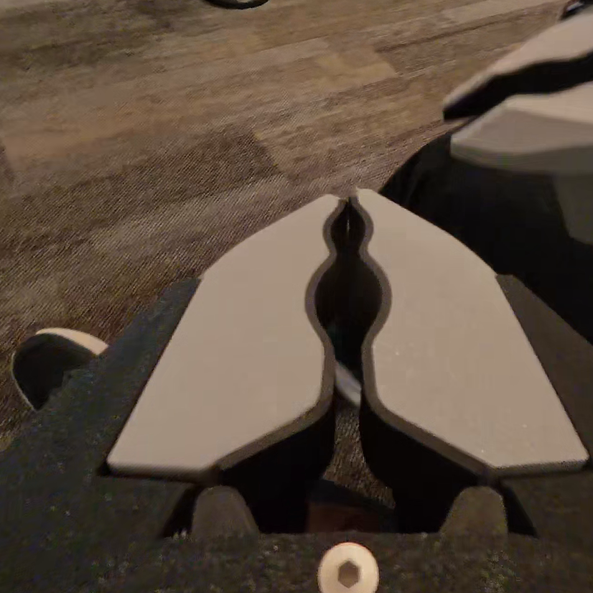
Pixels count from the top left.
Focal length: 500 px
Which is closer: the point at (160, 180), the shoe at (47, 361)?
the shoe at (47, 361)

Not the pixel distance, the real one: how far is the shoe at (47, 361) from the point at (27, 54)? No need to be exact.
42 in

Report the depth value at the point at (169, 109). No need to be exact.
48 in

